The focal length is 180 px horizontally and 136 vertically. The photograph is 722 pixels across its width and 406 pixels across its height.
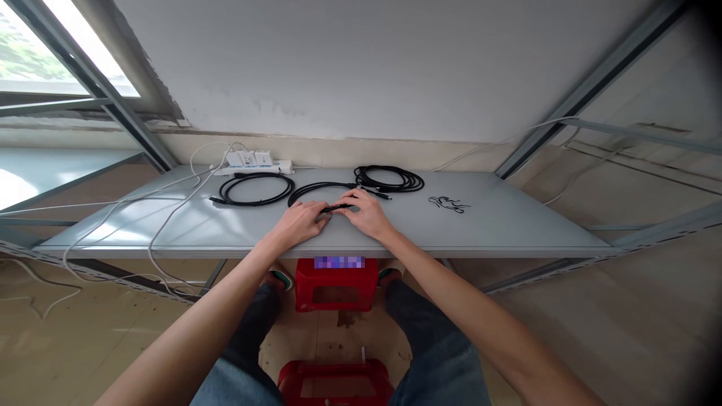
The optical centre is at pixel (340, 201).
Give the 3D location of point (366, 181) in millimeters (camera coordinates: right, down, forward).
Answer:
(73, -76, 504)

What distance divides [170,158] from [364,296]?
3.061 ft

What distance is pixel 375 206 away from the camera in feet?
1.06

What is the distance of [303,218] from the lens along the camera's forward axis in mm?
315

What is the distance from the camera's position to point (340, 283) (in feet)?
2.07

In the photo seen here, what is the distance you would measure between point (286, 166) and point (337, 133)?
20.0 cm

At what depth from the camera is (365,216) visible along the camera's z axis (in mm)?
325

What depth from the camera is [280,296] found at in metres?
0.83

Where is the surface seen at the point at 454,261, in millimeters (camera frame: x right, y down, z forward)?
(652, 447, 1021)

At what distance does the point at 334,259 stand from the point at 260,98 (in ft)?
2.12

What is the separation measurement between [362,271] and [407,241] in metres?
0.37

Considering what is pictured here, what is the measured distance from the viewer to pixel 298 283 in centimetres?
61.6

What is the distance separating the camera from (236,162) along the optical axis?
531 millimetres

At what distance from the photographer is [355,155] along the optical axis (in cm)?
56.8

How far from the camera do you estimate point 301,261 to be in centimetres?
60.6

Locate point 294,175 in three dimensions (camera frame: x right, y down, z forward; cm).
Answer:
(-14.3, -11.3, 55.8)

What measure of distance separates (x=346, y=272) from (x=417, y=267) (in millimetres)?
381
